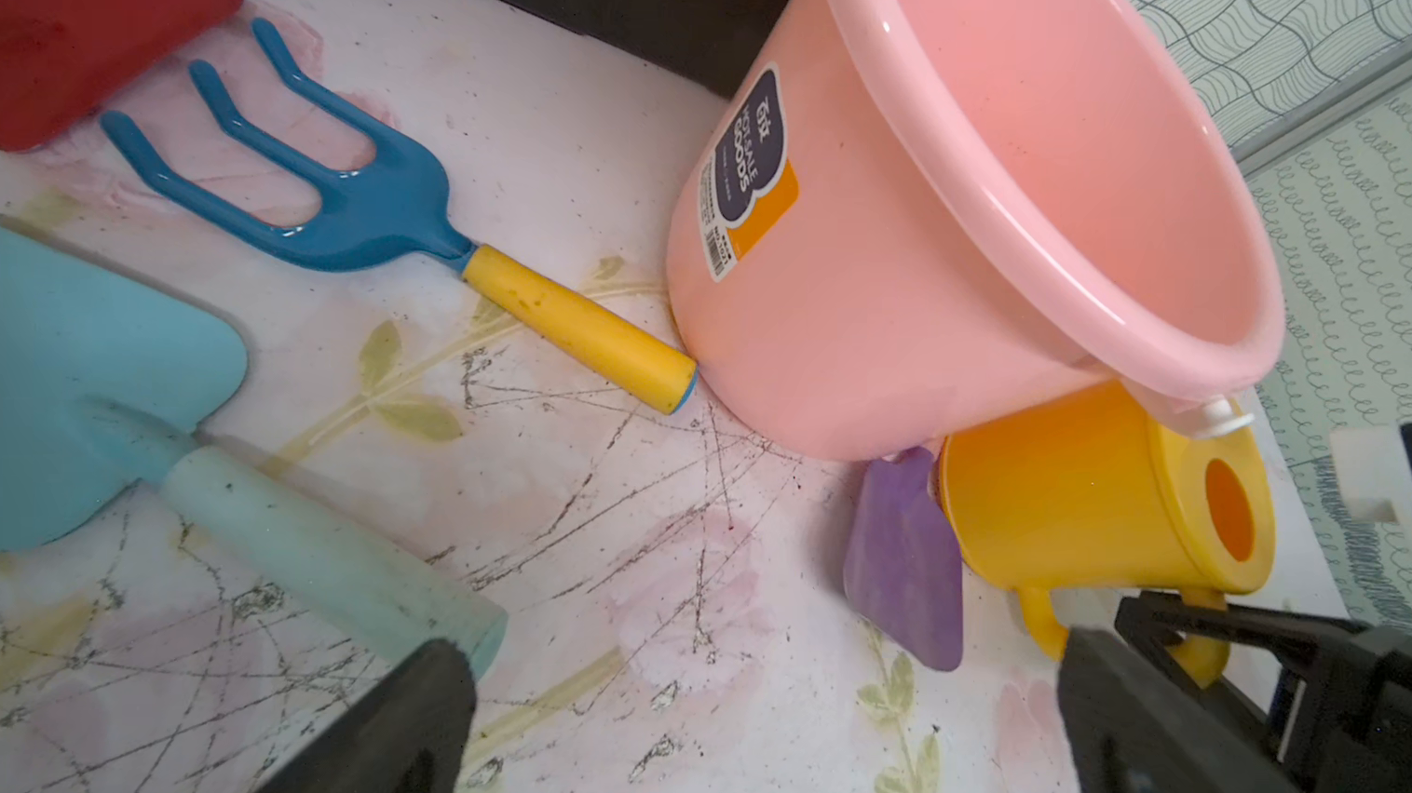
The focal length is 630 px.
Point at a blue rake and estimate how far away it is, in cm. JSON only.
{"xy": [349, 208], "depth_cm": 24.2}
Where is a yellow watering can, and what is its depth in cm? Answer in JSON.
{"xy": [1102, 506], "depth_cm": 27.0}
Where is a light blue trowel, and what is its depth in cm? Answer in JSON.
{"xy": [47, 372], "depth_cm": 18.2}
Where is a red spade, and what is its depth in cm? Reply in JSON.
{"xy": [39, 13], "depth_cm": 21.2}
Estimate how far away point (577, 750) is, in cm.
21.2
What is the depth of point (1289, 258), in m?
0.734
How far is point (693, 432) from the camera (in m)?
0.286
